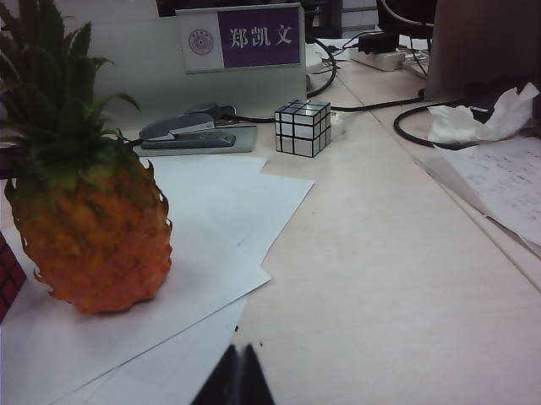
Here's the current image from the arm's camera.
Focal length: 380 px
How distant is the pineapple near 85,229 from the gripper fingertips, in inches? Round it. 7
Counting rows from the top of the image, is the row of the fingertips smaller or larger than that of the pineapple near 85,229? larger
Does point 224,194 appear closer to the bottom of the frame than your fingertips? no
